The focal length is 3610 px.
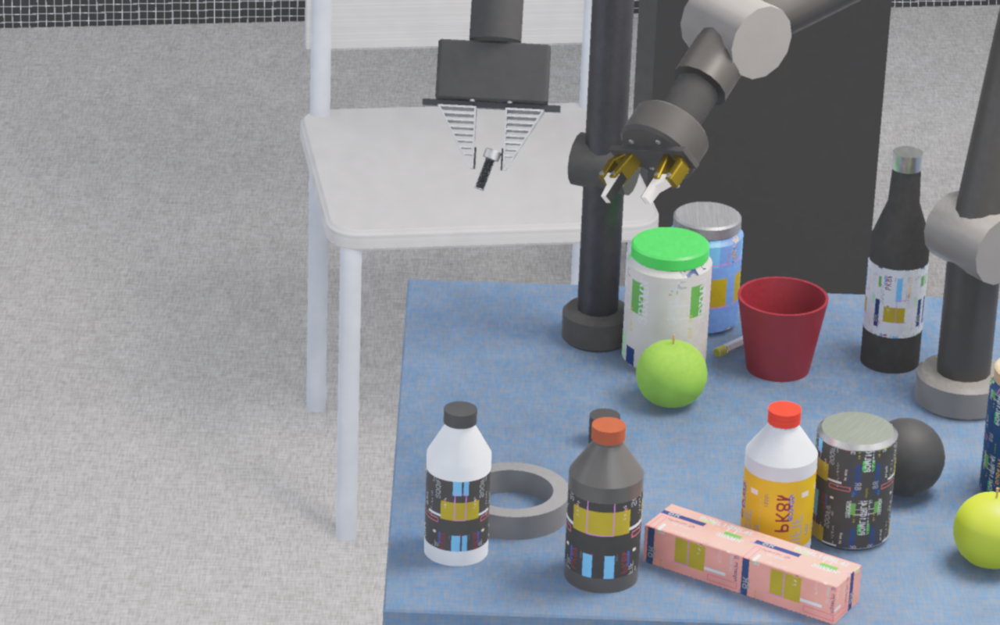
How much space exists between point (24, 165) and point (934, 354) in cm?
260.6

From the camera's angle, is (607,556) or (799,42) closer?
(607,556)

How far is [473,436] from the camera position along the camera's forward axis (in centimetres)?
323.5

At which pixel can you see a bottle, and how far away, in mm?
(780,478), 3256 mm

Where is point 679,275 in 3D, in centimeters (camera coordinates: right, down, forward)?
(17.8, -3.7, 358.2)

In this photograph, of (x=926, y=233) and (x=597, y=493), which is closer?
(x=597, y=493)

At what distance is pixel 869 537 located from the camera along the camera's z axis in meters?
3.316

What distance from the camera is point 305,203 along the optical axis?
587.7 centimetres

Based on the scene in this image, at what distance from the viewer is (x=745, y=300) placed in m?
3.647

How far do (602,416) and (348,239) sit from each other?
1242 mm

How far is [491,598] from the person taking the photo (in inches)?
126.87

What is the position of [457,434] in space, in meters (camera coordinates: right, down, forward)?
(-0.038, 0.109, 3.230)

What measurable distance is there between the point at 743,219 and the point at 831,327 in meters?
1.391

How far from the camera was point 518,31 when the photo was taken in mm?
3306

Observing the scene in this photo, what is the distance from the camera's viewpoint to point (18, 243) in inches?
224.40

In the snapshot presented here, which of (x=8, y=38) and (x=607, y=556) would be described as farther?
(x=8, y=38)

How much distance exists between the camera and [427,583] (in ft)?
10.639

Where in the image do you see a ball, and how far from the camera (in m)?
(916, 457), 3.377 m

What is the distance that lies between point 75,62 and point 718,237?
9.576ft
